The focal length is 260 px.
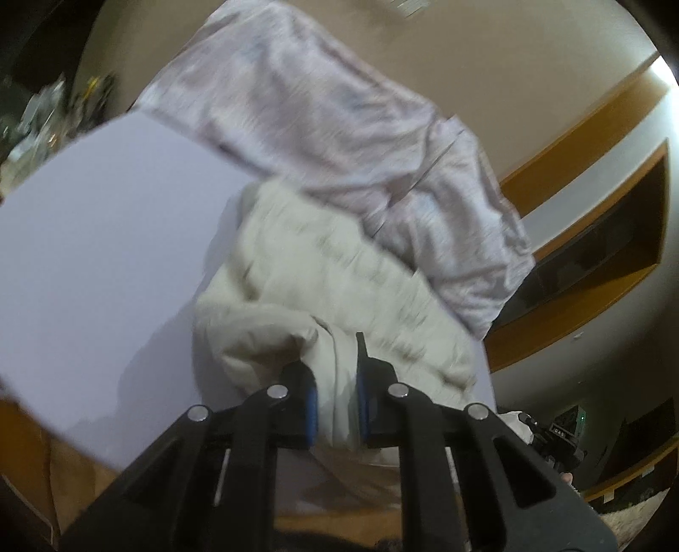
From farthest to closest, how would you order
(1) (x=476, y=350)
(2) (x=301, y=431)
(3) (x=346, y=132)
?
(1) (x=476, y=350) > (3) (x=346, y=132) > (2) (x=301, y=431)

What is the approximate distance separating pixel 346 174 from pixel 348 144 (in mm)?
60

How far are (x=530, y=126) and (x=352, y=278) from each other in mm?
728

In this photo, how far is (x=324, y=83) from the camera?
368mm

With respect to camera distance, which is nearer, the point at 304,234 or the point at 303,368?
the point at 303,368

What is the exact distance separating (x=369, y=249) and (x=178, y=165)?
0.33 meters

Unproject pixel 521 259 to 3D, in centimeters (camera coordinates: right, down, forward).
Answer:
(57.0, -5.7, 65.9)

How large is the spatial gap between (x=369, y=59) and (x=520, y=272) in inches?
28.90

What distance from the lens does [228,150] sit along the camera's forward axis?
38.9cm

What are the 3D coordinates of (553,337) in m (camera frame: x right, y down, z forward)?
(1.551, 0.427, 1.354)

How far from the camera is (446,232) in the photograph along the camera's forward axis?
0.59 m

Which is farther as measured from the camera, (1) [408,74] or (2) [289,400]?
(1) [408,74]

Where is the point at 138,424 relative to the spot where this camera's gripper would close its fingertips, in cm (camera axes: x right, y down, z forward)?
(-17.0, 9.1, 1.5)

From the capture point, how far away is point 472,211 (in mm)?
550

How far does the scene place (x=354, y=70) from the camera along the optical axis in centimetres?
37.0

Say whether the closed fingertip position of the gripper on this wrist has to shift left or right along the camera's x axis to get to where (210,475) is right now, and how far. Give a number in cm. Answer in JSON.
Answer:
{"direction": "left", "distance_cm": 3.6}

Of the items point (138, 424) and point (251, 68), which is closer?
point (138, 424)

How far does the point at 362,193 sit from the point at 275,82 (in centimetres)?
28.0

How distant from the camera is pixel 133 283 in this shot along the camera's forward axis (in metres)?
0.20

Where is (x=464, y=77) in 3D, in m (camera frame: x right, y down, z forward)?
(0.310, -0.489, 0.436)

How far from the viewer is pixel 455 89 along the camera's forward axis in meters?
0.46

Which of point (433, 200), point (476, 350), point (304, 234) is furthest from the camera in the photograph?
point (476, 350)

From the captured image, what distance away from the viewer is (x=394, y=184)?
1.705 feet

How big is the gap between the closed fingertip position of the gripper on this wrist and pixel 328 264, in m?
0.21

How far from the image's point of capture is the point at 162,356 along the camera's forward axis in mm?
196

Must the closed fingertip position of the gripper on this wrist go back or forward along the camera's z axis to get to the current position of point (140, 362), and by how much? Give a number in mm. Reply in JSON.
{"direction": "forward", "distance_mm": 46}

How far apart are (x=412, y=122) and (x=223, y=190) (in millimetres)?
393
